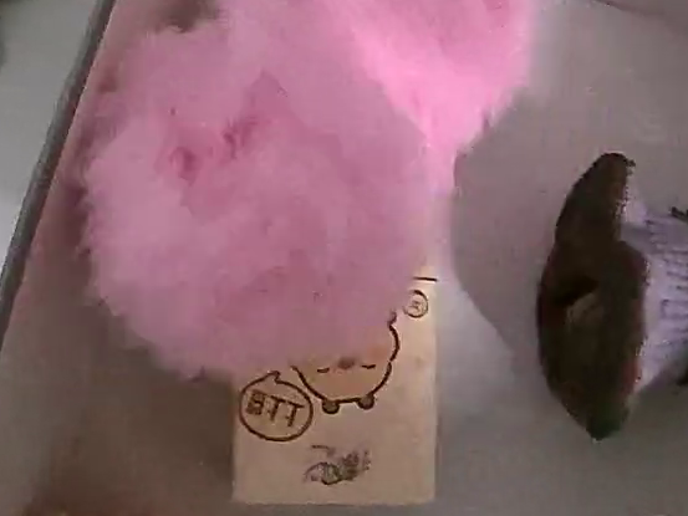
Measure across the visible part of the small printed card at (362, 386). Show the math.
Real size ≈ 5.0 cm
Opposite edges: (242, 386), (437, 387)
Size in the image = √((437 - 242)² + (387 - 386)²) = 195 px
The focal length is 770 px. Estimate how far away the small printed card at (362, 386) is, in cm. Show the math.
Distance = focal length · real size / size in the image = 770 · 5.0 / 195 = 19.7 cm
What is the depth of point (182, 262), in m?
0.119
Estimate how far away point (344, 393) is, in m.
0.193
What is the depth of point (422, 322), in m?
0.197
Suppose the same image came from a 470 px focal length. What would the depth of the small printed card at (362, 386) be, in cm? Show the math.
Distance = focal length · real size / size in the image = 470 · 5.0 / 195 = 12.1 cm
